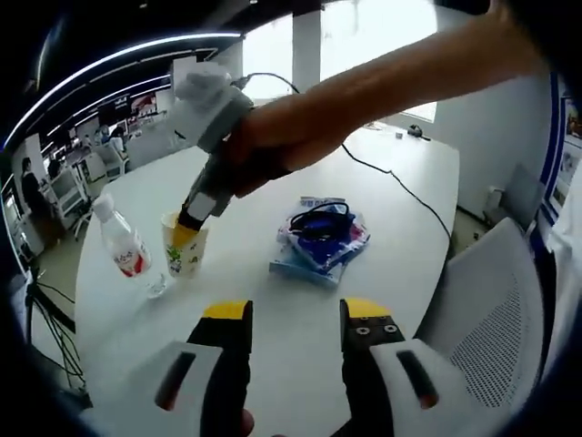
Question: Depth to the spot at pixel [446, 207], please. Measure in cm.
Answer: Approx. 44.0 cm.

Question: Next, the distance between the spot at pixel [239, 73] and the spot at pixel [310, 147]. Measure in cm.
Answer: Approx. 522.4 cm.

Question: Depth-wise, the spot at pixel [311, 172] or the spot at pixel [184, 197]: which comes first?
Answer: The spot at pixel [184, 197].

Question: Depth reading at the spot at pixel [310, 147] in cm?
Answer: Approx. 16.2 cm.

